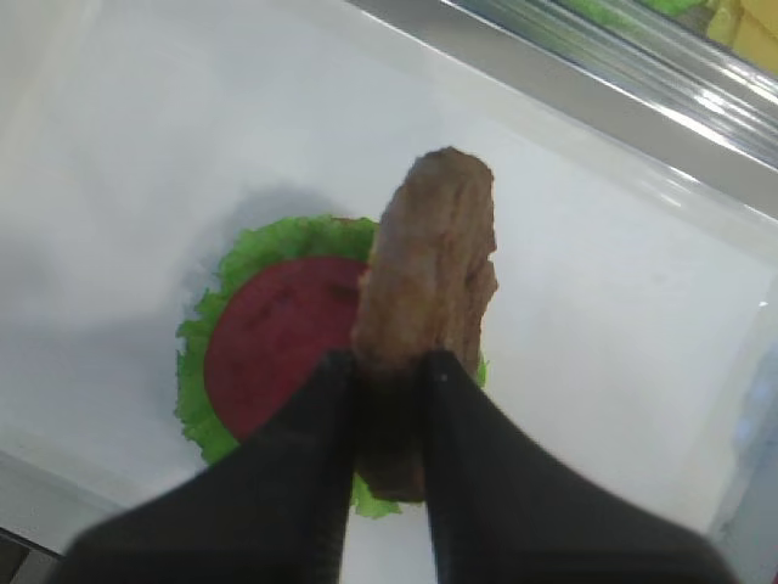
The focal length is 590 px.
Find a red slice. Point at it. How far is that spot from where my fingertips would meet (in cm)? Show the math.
Where the fingertips would meet: at (390, 395), depth ≈ 12.2 cm
Red slice: at (293, 313), depth ≈ 22.6 cm
Ahead = object depth - fingertip depth = 22.6 - 12.2 = 10.4 cm
Right of the fingertips ≈ -3.7 cm
Down from the fingertips ≈ -1.0 cm
Total distance = √(ahead² + right² + down²) = √(10.4² + (-3.7)² + (-1.0)²) = 11.1 cm
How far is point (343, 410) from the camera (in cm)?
9.4
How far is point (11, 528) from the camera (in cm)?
23.2
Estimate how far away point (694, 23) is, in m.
0.210
